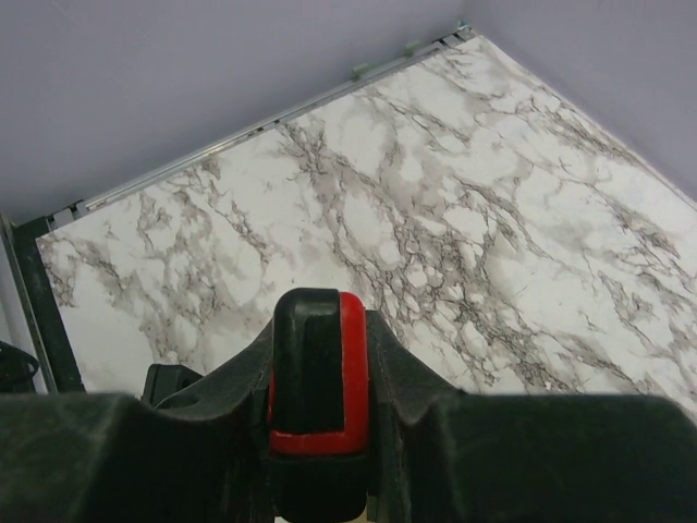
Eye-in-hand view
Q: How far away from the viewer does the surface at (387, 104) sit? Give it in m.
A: About 0.610 m.
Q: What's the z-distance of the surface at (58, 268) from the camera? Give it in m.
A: About 0.495 m.
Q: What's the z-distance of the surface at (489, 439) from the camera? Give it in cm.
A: About 3.3 cm.
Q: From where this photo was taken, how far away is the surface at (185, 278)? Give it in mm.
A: About 487 mm.
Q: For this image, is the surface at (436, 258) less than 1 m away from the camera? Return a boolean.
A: True
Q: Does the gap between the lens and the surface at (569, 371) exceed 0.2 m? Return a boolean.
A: True
